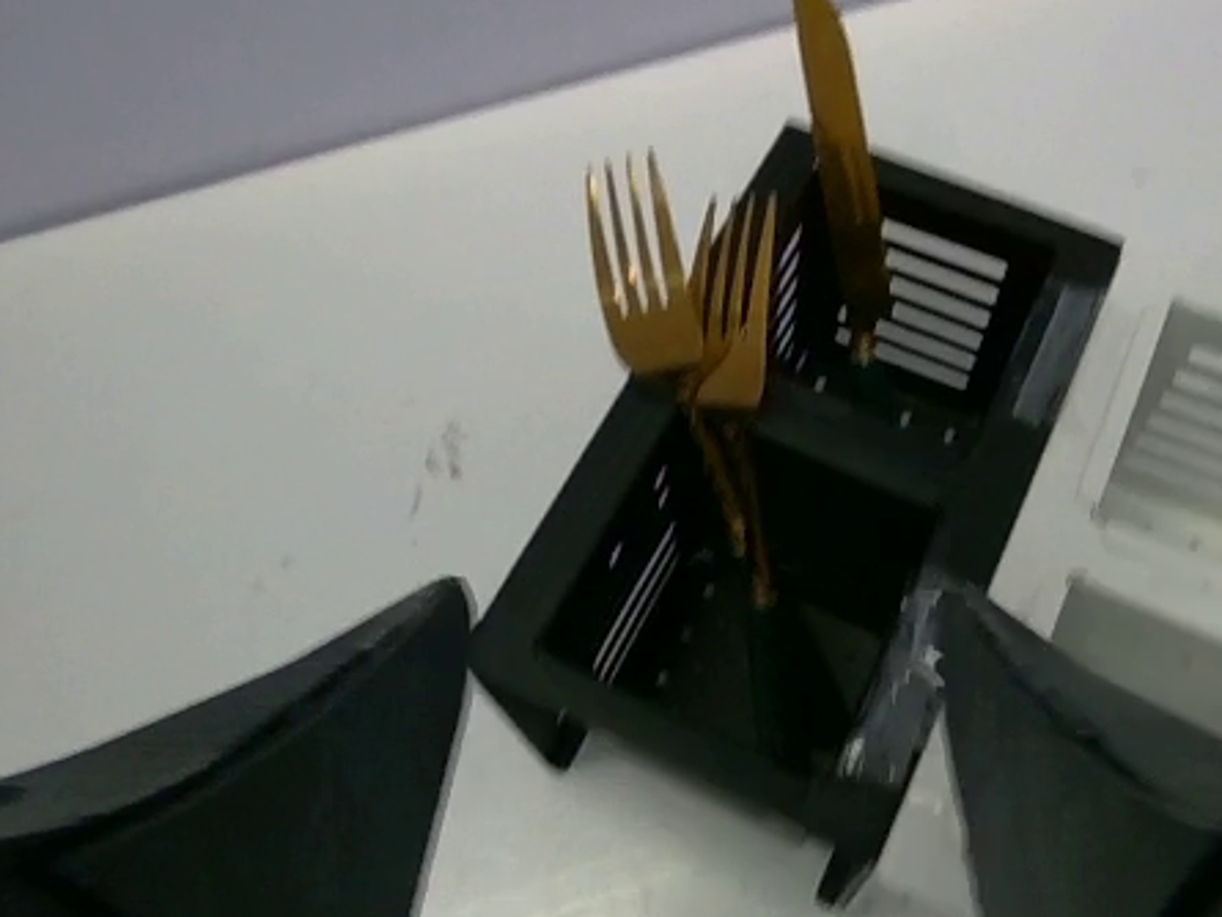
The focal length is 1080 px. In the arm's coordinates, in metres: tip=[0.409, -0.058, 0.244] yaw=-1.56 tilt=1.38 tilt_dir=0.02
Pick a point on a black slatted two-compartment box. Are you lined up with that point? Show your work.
Black slatted two-compartment box: pixel (616, 627)
Where the gripper would land if lowered vertically: (727, 783)
Error right in the picture ≈ -0.035 m
Error up in the picture ≈ 0.057 m
Picture right, in the arm's axes = (cos(yaw), sin(yaw)) = (cos(-1.56), sin(-1.56)) = (0.011, -1.000)
Picture up, in the arm's axes = (-sin(yaw), cos(yaw)) = (1.000, 0.011)
Move = error right × picture right + error up × picture up = -0.035 × (0.011, -1.000) + 0.057 × (1.000, 0.011) = (0.057, 0.036) m
New position = tip + move = (0.409, -0.058) + (0.057, 0.036) = (0.466, -0.022) m
Length of the move = √(0.057² + 0.036²) = 0.067 m
Lined up (within 0.02 m)? 0.067 ≥ 0.02, so no
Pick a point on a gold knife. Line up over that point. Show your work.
Gold knife: pixel (841, 144)
Where the gripper would land if lowered vertically: (727, 783)
Error right in the picture ≈ 0.030 m
Error up in the picture ≈ 0.180 m
Picture right, in the arm's axes = (cos(yaw), sin(yaw)) = (cos(-1.56), sin(-1.56)) = (0.011, -1.000)
Picture up, in the arm's axes = (-sin(yaw), cos(yaw)) = (1.000, 0.011)
Move = error right × picture right + error up × picture up = 0.030 × (0.011, -1.000) + 0.180 × (1.000, 0.011) = (0.180, -0.028) m
New position = tip + move = (0.409, -0.058) + (0.180, -0.028) = (0.589, -0.086) m
Length of the move = √(0.180² + (-0.028)²) = 0.182 m
Lined up already (within 0.02 m)? 0.182 ≥ 0.02, so no
